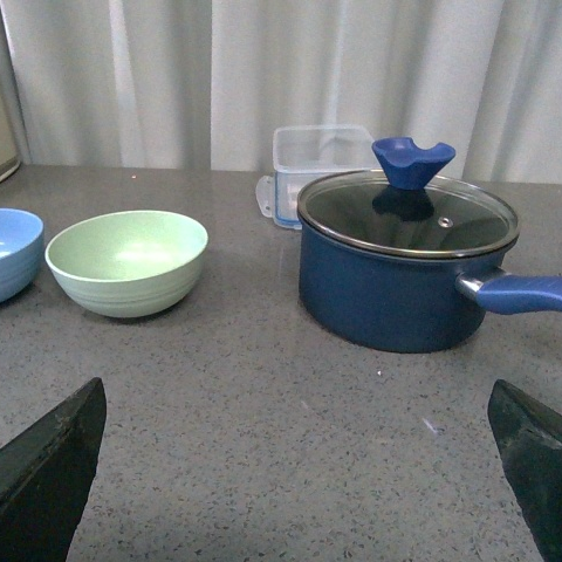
Poking the blue handle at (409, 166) so it moves toward the image's vertical centre line: left or right side?
right
If the two vertical halves of the frame changed places, would the blue handle be found to the right of the centre line?
no
I want a half-size crop that excludes the green bowl at (128, 264). Which half do I discard, left or right?
left
If air were blown at the green bowl at (128, 264) from the photo's middle outward, which way would the green bowl at (128, 264) be pushed, right or left?
left
